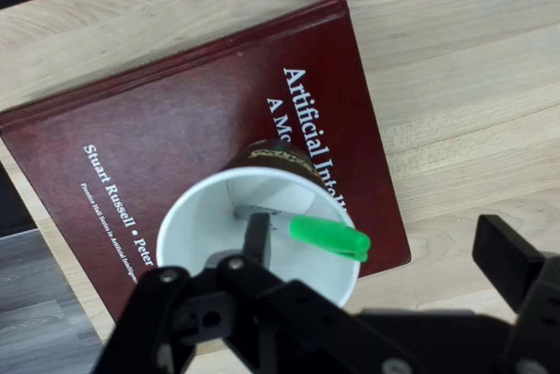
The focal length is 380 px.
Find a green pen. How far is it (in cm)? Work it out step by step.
Location: (324, 232)
Endpoints: (298, 240), (307, 215)
Apparent size = √((307 − 298)² + (240 − 215)²) = 27 px
Physical size ≈ 1.2 cm
Distance = focal length × physical size ÷ apparent size = 380 × 1.2 ÷ 27 = 16.9 cm
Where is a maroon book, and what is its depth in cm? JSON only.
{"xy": [116, 142], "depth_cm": 25.6}
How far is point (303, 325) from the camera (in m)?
0.083
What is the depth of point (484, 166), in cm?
30.7
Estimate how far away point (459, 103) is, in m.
0.289
